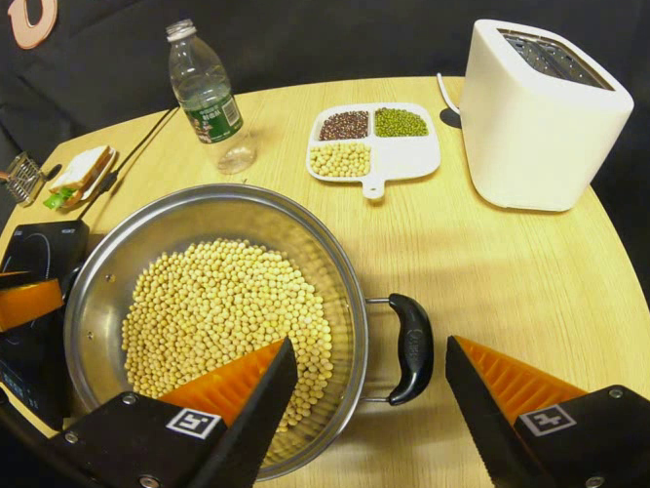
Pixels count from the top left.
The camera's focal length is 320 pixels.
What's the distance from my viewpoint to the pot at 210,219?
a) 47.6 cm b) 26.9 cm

b

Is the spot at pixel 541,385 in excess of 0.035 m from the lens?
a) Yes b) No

a

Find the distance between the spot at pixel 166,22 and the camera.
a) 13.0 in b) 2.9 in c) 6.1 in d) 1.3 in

a

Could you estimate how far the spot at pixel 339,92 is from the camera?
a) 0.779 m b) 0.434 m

b

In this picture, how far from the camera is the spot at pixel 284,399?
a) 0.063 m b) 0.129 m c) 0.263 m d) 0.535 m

b

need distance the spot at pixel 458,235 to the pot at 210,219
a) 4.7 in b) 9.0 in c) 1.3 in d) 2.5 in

b

